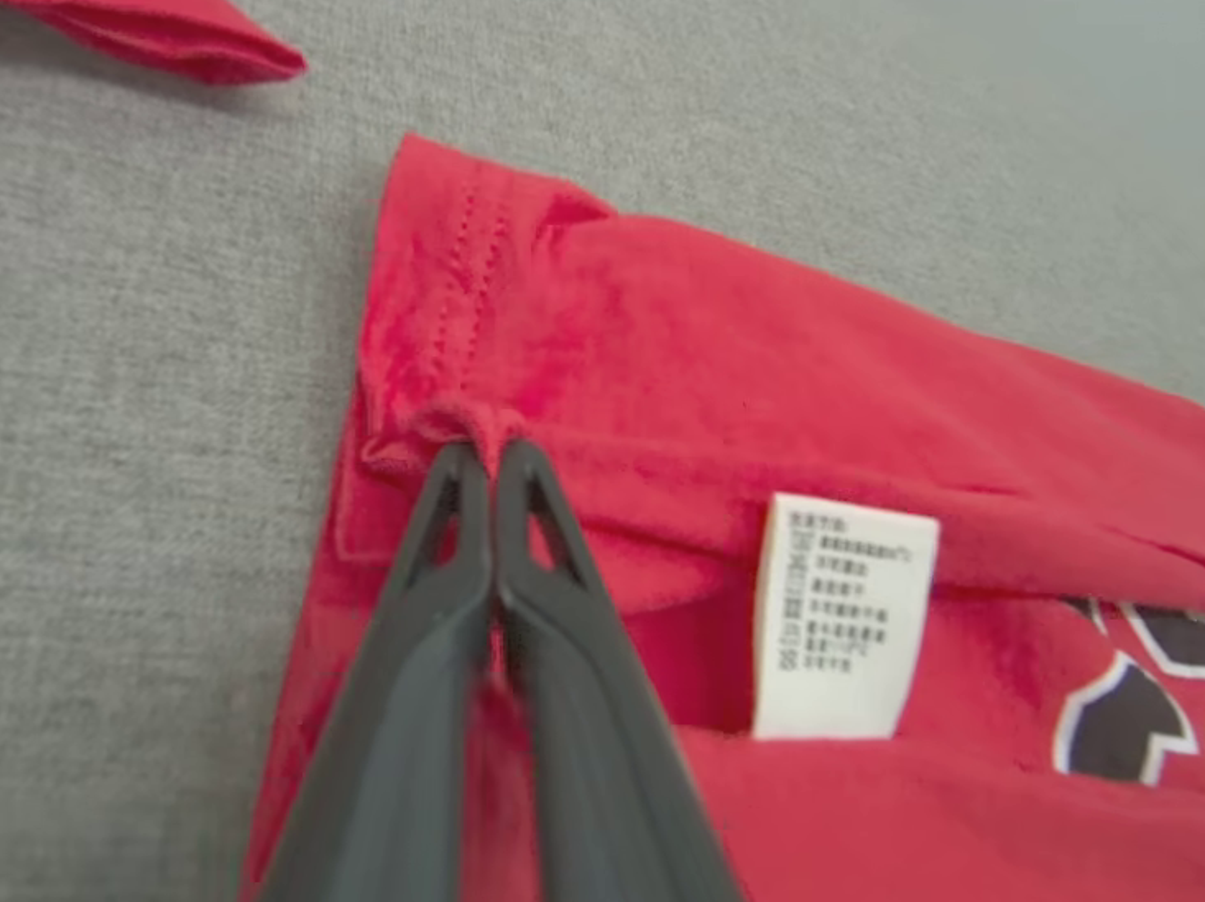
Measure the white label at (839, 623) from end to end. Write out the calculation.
Actual size ≈ 3.3 cm
Edges: (824, 738), (855, 507)
Apparent size = √((855 − 824)² + (738 − 507)²) = 233 px
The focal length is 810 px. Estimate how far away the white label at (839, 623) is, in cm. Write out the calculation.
Depth = focal length × actual size / apparent size = 810 × 3.3 / 233 = 11.5 cm
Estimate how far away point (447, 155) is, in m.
0.136
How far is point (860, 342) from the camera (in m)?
0.153
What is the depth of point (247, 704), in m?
0.096
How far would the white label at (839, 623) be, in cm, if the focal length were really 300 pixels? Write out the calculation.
Depth = focal length × actual size / apparent size = 300 × 3.3 / 233 = 4.2 cm
